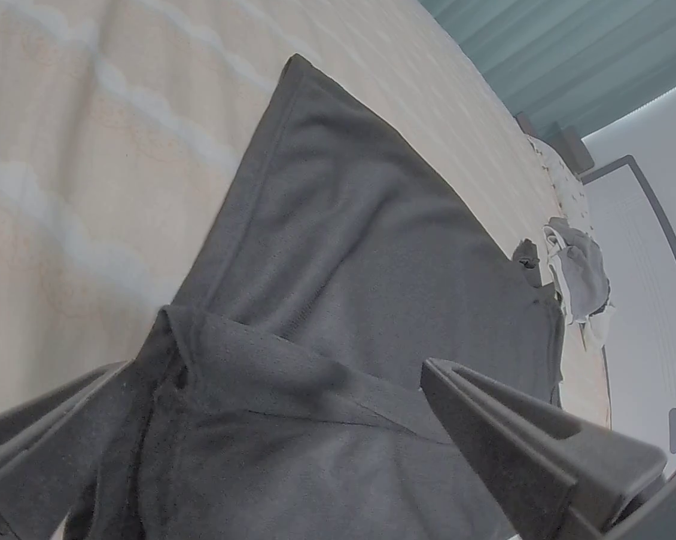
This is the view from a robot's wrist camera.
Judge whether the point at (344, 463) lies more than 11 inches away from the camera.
no
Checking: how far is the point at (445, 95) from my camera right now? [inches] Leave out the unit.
19.1
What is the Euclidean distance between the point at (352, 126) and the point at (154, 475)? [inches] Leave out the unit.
9.0
